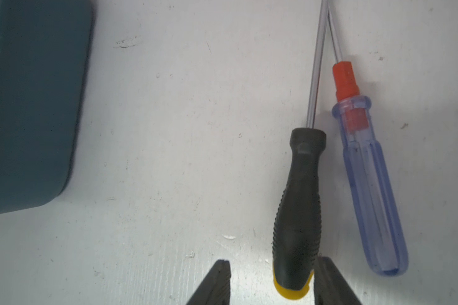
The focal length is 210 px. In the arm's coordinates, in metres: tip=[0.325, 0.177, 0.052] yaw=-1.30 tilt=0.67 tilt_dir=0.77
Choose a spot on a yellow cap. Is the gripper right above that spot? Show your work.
Yellow cap: pixel (291, 293)
Going straight down, the gripper lands at: (278, 252)
Gap right in the picture ≈ 0.006 m
Gap up in the picture ≈ -0.019 m
Picture right, in the arm's axes = (cos(yaw), sin(yaw)) = (cos(-1.30), sin(-1.30)) = (0.267, -0.964)
Picture up, in the arm's axes = (-sin(yaw), cos(yaw)) = (0.964, 0.267)
Move = gap right × picture right + gap up × picture up = 0.006 × (0.267, -0.964) + (-0.019) × (0.964, 0.267) = (-0.017, -0.011) m
New position = tip + move = (0.325, 0.177) + (-0.017, -0.011) = (0.308, 0.166) m
Length of the move = √((-0.017)² + (-0.011)²) = 0.02025 m
Lined up (within 0.02 m)? 0.02025 ≥ 0.02, so no
